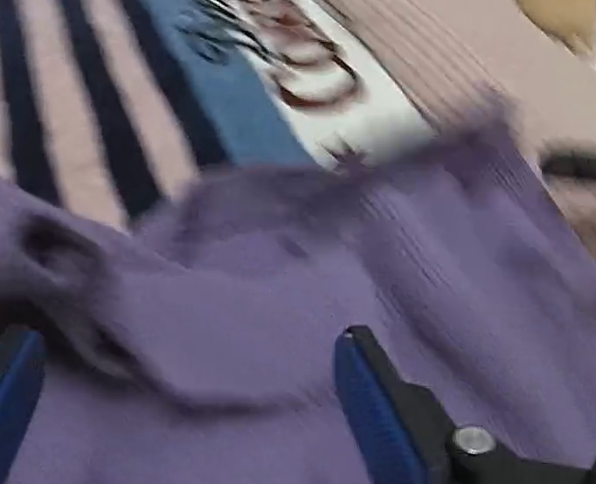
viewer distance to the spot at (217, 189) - 315 millimeters.
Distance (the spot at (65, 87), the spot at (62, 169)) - 93 millimeters.
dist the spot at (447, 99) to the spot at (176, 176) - 284 millimeters.
